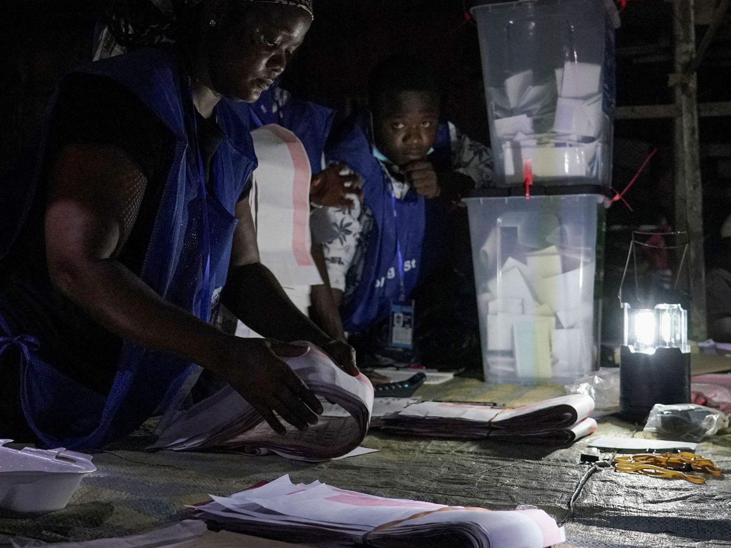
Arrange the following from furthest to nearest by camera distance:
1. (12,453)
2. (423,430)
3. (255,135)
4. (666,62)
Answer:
1. (666,62)
2. (255,135)
3. (423,430)
4. (12,453)

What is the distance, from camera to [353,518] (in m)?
1.48

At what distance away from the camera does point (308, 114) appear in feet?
15.1

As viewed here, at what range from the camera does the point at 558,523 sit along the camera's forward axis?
1614 mm

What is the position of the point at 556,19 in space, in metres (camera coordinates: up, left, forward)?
(0.96, -0.71, 3.72)

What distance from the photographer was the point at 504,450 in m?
2.35

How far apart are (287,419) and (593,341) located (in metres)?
2.26

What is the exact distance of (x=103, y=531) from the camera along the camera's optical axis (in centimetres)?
147

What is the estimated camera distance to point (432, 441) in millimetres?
2436

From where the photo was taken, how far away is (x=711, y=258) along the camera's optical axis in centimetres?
838

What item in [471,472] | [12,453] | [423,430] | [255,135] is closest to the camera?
[12,453]

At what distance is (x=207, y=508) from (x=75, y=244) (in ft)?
2.16

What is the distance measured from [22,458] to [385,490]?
0.65 metres

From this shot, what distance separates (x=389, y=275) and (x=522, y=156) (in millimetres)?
1156

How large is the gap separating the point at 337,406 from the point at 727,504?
0.82 meters

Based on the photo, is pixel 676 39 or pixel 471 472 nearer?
pixel 471 472

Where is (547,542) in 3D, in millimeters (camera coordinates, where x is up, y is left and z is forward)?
(-381, -257, 1457)

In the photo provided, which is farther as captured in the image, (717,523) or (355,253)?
(355,253)

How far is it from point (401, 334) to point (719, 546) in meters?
3.00

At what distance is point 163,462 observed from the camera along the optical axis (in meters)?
2.07

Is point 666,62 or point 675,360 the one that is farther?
point 666,62

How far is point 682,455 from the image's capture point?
7.15 feet

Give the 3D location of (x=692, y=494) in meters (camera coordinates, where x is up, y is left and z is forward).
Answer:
(-0.40, -0.60, 1.90)
